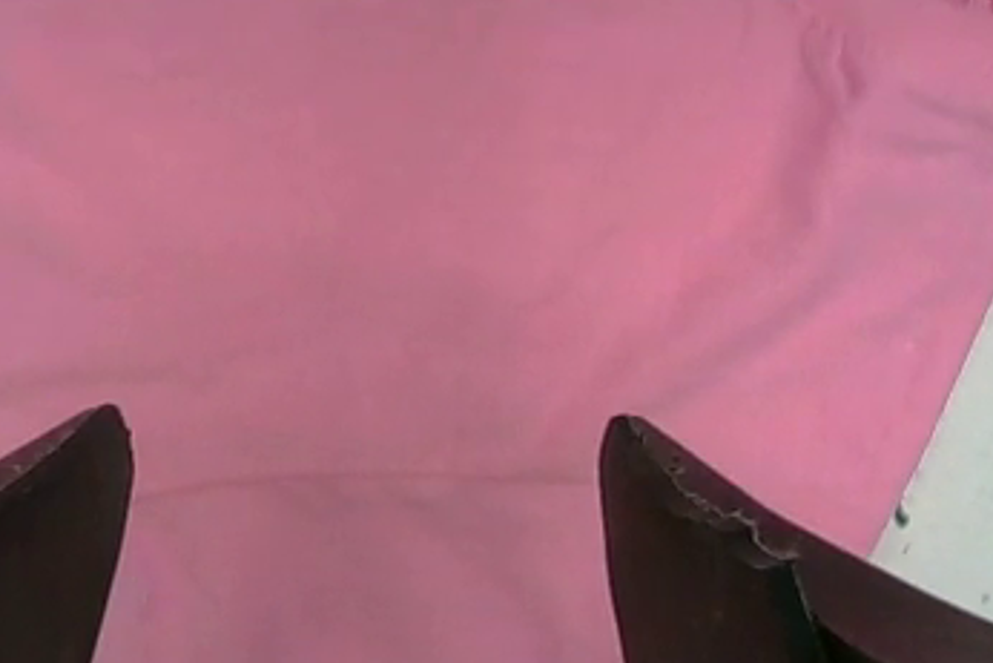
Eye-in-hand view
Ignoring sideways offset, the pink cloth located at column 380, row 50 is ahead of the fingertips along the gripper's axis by 149 millimetres.
